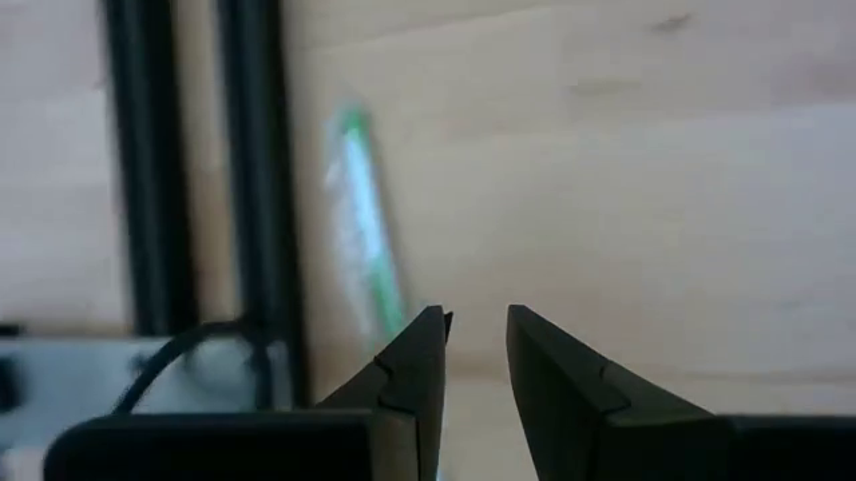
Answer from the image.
What do the fingertips have to move, sideways, up/down and forward/back, to reach the black frame rail at pixel [262, 201]? (in metres) Answer: left 0.078m, up 0.013m, forward 0.072m
remaining TCP advance to the single green-and-white toothbrush at pixel [363, 219]? (in metres) Answer: 0.072m
Which way is the single green-and-white toothbrush at pixel [363, 219] from the fingertips, left or right, and how far? (in metres) Answer: left 0.038m
In the wrist cam view, is the single green-and-white toothbrush at pixel [363, 219] up or down from where the gripper points, and by how much? (in metres) Answer: up 0.005m
